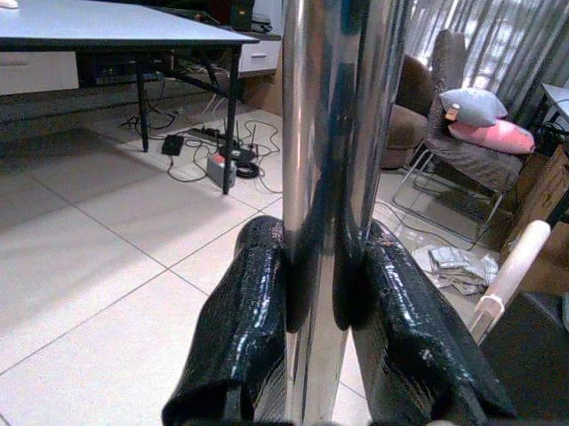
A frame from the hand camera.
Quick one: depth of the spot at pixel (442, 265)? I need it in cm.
132.0 cm

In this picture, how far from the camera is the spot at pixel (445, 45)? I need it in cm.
146.0 cm

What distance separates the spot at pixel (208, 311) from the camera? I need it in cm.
7.3 cm

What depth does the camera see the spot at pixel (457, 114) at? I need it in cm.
150.1 cm

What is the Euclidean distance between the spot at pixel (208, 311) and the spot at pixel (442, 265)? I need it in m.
1.392 m

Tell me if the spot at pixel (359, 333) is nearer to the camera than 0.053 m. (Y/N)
N

